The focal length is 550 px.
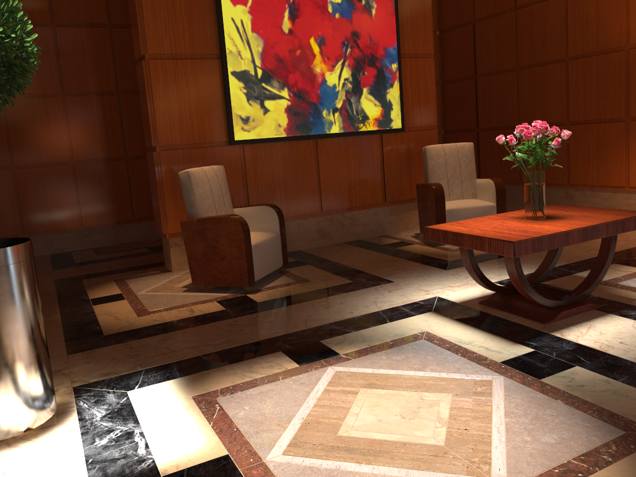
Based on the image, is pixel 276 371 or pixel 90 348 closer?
pixel 276 371

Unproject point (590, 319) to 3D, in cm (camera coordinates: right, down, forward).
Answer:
(154, 58, 310)

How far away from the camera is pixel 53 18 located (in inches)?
252

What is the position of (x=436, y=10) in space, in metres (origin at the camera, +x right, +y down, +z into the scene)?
(1.92, -3.32, 8.88)

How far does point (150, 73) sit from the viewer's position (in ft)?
15.9

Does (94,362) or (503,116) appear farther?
(503,116)

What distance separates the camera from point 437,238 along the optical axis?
3299 mm

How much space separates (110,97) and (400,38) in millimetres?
3545

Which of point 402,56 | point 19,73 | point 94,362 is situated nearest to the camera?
point 19,73

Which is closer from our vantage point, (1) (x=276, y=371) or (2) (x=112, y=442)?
(2) (x=112, y=442)

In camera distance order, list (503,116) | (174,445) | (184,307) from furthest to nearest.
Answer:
(503,116) → (184,307) → (174,445)

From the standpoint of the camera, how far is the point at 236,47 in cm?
510

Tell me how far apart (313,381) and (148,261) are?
3.63m

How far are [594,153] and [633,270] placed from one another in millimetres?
3183

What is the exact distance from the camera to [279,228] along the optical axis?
473 centimetres

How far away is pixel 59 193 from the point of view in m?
6.57

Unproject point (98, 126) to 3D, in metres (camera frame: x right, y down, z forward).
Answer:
(-2.67, -1.10, 6.70)

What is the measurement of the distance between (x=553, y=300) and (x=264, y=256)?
2192 millimetres

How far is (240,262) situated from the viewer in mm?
4194

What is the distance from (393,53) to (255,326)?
3.66 m

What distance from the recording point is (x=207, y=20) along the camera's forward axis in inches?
198

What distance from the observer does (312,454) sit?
1982mm

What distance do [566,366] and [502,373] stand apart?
0.99 ft
